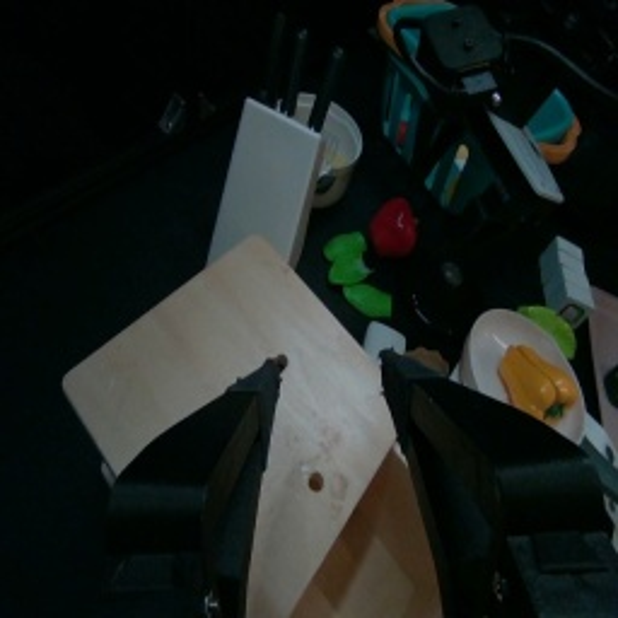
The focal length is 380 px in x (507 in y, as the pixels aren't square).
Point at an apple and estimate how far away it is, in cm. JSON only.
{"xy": [397, 228], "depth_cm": 42.0}
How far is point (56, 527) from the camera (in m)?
0.269
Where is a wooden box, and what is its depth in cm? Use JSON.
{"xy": [377, 551], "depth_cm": 27.7}
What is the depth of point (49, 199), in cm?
39.1
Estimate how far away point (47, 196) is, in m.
0.393
